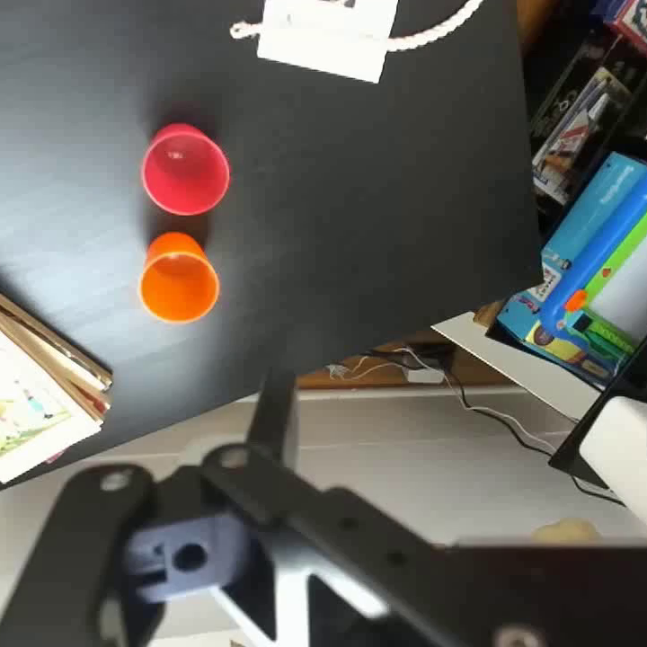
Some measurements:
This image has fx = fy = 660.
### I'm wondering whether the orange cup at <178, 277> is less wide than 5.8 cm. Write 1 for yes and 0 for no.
0

